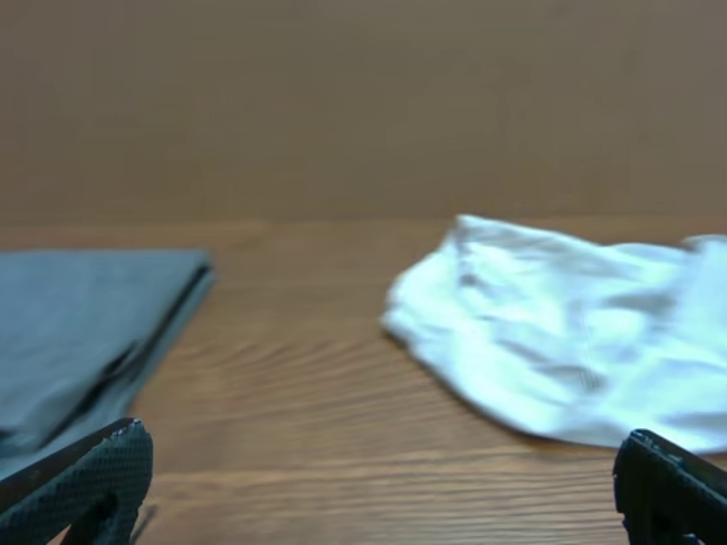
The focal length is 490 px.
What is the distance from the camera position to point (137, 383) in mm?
348

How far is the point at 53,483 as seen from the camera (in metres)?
0.07

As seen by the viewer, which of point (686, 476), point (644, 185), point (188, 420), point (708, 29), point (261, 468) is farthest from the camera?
point (644, 185)

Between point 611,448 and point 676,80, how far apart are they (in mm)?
479

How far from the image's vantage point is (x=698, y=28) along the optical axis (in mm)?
533

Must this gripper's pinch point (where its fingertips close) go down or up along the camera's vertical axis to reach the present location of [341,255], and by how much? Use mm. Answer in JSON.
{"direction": "up", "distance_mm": 53}

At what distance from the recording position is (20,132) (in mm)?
545

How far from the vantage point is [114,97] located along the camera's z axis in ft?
1.74

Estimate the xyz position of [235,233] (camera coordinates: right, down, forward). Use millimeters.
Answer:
(-148, -45, 583)

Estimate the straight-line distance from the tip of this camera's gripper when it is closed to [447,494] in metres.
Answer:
0.21

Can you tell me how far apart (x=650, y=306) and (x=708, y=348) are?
60 mm

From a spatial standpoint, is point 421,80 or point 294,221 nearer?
point 421,80

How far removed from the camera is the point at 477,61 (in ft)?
1.76

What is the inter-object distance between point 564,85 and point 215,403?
1.645 feet

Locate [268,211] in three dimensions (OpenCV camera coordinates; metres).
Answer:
(-0.115, -0.075, 0.612)

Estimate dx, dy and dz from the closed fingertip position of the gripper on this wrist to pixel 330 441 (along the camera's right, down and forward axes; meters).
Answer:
(-0.024, 0.073, 0.216)

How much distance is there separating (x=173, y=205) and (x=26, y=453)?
15.17 inches

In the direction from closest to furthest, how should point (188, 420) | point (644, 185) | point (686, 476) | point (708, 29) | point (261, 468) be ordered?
point (686, 476), point (261, 468), point (188, 420), point (708, 29), point (644, 185)

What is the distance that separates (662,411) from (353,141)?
0.42 m

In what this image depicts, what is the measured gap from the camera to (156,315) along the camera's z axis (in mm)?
363

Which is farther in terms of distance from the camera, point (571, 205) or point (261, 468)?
point (571, 205)

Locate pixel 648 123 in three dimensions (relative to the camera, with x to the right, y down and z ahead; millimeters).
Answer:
(354, -185, 589)

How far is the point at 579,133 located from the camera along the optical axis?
0.59 m

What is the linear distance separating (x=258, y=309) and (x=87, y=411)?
16.9 centimetres

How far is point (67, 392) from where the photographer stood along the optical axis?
280 millimetres

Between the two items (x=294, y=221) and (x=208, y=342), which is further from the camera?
(x=294, y=221)

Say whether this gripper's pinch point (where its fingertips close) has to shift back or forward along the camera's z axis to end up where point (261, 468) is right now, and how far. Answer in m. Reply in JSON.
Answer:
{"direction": "forward", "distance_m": 0.200}
